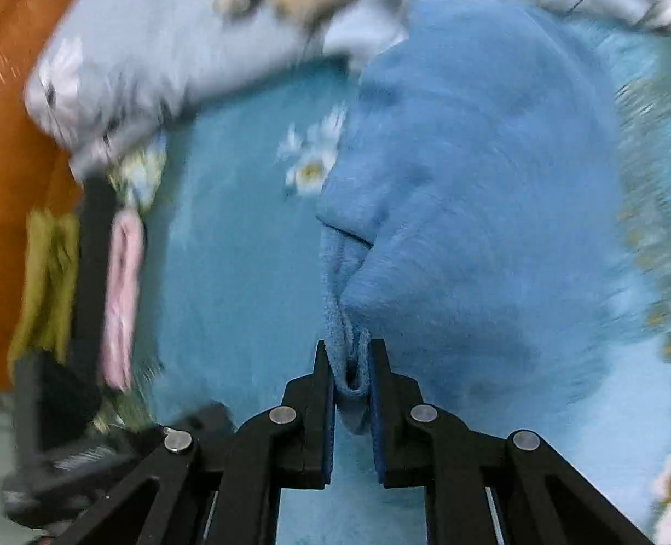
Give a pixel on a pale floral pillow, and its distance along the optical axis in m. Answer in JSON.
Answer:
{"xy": [145, 46], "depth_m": 0.449}

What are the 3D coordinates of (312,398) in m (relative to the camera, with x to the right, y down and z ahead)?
(-0.007, 0.035, 0.090)

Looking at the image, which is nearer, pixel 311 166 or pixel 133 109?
pixel 311 166

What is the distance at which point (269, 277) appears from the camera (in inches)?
13.48

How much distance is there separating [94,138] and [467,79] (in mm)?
778

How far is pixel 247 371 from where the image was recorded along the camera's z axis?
0.34 m

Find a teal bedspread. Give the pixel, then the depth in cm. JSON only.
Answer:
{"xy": [233, 238], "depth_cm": 38.3}

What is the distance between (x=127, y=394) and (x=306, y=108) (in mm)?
480

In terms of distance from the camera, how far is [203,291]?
401 mm

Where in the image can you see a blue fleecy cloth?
(479, 194)

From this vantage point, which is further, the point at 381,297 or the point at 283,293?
the point at 283,293

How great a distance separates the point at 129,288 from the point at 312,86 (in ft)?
1.22

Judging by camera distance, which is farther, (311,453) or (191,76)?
(191,76)

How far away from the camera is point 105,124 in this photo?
1.722ft

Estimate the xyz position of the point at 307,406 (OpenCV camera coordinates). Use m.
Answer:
(-0.008, 0.036, 0.086)

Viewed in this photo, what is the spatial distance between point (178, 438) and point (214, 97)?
477mm

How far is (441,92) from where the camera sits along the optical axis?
0.14 metres

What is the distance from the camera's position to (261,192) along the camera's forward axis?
1.201 feet

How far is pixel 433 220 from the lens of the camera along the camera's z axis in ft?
0.43

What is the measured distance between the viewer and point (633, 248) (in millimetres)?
156
